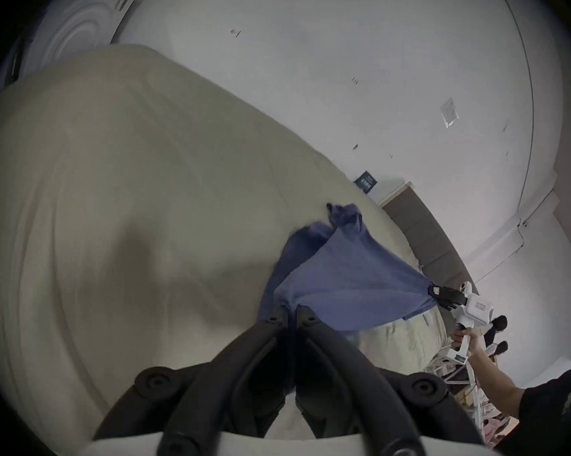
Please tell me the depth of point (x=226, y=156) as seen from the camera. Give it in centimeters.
About 34.8cm from the camera.
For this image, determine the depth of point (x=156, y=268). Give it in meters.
Maybe 0.151m.
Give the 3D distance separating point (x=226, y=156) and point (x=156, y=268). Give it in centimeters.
About 26.7cm, straight-line.
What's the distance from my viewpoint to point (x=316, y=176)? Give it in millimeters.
Approximately 678mm.
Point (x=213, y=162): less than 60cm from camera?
Yes.
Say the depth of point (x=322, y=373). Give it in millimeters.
Roughly 63mm from the viewpoint.
